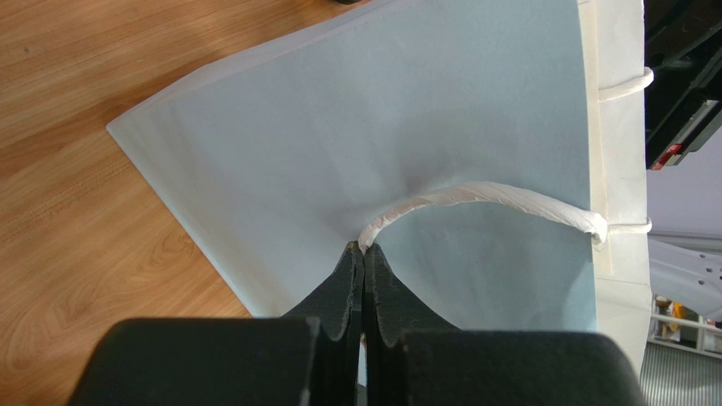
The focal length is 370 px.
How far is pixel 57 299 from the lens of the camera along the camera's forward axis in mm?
220

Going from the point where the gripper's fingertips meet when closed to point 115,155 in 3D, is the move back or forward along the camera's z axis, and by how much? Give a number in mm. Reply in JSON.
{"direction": "forward", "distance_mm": 90}

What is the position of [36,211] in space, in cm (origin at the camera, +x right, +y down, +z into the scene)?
(-19.3, 0.3, 21.2)

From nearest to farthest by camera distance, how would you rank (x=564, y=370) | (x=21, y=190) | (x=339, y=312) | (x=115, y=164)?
(x=564, y=370), (x=339, y=312), (x=21, y=190), (x=115, y=164)

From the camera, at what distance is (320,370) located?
0.124ft

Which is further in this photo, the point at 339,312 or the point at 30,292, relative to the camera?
the point at 30,292

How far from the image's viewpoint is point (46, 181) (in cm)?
21.4

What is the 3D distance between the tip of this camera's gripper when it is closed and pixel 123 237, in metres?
0.189

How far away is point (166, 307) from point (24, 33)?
7.42 inches

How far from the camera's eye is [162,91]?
0.787 feet

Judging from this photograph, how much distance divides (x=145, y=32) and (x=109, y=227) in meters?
0.135

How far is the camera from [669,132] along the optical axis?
0.212 m

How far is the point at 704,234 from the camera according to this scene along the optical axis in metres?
0.663

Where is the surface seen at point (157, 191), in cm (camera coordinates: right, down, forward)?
(-14.7, -1.1, 25.6)

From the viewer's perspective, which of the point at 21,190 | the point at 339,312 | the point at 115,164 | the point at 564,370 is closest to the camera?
the point at 564,370

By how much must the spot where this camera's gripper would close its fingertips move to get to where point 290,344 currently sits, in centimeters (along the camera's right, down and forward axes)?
(-0.6, -0.7, -11.8)

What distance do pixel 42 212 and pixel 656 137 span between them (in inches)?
14.54

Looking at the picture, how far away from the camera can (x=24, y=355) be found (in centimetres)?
21.0

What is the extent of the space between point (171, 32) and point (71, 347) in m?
0.221

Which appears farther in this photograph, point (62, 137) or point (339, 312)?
point (62, 137)

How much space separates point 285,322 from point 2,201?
0.846 feet

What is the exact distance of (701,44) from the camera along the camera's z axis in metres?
0.189

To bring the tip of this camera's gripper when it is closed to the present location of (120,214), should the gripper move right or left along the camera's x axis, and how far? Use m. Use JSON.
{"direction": "left", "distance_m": 0.164}

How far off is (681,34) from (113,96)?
13.10 inches

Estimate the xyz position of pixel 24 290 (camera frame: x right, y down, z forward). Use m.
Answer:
(-0.197, 0.048, 0.209)

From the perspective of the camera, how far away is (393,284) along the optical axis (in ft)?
0.322

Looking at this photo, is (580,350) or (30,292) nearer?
(580,350)
